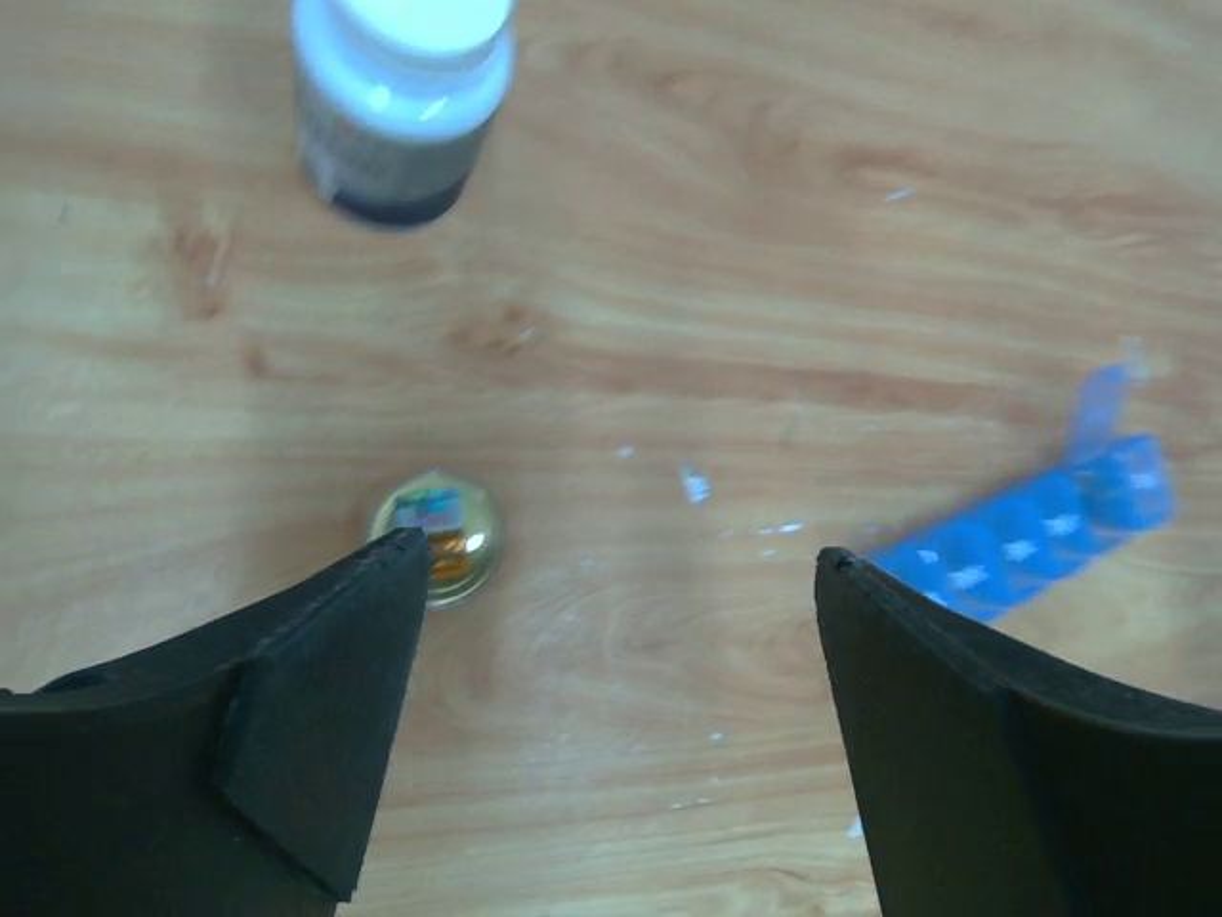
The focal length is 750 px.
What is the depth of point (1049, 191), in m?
0.349
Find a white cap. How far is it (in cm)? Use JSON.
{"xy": [451, 37], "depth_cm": 15.4}
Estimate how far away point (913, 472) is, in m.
0.301
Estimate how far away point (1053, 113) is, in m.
0.355
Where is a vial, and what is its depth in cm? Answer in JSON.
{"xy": [405, 81], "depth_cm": 16.1}
